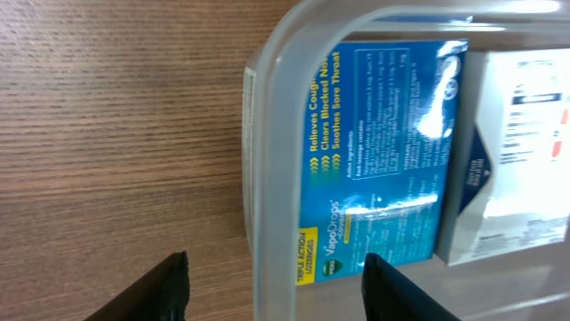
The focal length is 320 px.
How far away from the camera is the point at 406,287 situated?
0.071m

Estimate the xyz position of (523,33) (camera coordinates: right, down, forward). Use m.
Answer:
(0.133, -0.071, 0.180)

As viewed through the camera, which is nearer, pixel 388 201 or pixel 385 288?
pixel 385 288

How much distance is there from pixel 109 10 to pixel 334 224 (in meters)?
0.130

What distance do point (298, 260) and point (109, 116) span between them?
107 mm

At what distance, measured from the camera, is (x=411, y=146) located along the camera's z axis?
14.3 centimetres

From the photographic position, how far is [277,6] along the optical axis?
5.62 inches

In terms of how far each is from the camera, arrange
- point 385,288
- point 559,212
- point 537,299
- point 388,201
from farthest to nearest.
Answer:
point 537,299
point 559,212
point 388,201
point 385,288

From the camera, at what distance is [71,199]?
5.82 inches

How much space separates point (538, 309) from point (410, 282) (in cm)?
29.4

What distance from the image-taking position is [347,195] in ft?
0.466

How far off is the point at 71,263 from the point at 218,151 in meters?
0.093

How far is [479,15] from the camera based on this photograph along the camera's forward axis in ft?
0.557

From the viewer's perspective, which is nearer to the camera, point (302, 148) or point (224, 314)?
point (302, 148)

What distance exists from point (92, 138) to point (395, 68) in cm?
13.4

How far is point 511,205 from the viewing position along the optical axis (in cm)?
16.1

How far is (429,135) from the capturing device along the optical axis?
0.471ft

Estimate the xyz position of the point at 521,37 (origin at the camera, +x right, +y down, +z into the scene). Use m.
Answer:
(0.132, -0.069, 0.180)

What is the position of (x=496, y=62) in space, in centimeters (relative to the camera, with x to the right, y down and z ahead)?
(8.7, -4.0, 13.2)

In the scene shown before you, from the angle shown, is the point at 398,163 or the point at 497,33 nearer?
the point at 398,163

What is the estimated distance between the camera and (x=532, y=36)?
182 millimetres

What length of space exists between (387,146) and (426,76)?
0.109 feet

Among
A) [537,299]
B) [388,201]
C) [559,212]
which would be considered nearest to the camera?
[388,201]
